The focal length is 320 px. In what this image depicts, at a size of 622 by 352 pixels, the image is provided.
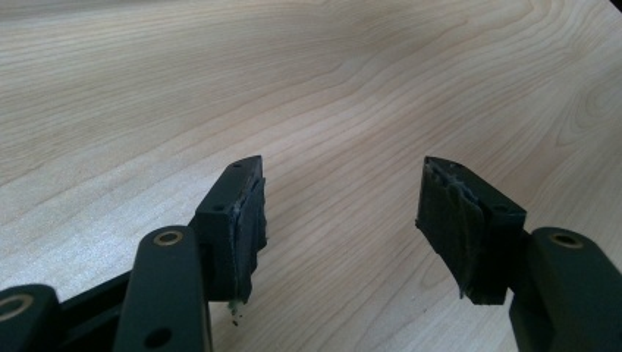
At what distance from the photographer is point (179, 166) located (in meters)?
0.140

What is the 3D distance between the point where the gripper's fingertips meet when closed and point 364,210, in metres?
0.057

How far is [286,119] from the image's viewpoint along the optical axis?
0.170m

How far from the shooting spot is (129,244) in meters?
0.121

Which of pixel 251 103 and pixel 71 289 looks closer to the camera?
pixel 71 289

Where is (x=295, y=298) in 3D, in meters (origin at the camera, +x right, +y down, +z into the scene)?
(-0.007, 0.052, 0.134)

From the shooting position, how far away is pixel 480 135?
0.221m

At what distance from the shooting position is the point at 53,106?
13.2 centimetres

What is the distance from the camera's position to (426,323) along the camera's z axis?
0.150 m

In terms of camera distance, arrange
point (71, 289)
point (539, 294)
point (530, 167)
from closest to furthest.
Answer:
point (539, 294)
point (71, 289)
point (530, 167)

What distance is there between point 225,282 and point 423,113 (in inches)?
7.02

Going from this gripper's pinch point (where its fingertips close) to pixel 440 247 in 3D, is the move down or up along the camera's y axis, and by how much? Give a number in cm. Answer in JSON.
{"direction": "down", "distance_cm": 1.8}

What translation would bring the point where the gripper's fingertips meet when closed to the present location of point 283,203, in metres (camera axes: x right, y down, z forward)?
(-0.023, 0.011, 0.038)

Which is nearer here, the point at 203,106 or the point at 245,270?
the point at 245,270

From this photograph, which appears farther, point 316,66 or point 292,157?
point 316,66

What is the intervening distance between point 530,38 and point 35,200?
15.67 inches

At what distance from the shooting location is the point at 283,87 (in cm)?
17.8

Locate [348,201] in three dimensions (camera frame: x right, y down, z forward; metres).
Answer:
(0.019, 0.013, 0.163)

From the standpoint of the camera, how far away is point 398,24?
0.793 feet

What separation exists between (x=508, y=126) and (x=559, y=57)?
0.490 ft

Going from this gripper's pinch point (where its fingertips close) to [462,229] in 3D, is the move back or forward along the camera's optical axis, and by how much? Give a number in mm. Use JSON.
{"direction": "back", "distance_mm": 33}

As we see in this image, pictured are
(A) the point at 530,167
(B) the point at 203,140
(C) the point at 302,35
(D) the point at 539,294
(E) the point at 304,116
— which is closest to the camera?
(D) the point at 539,294

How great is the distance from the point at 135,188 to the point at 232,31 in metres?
0.106

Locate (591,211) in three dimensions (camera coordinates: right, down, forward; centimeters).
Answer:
(20.5, 2.6, 23.0)

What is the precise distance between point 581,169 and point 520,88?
0.080 m

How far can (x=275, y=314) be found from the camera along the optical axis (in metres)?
0.129

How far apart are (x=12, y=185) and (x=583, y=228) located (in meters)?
0.318
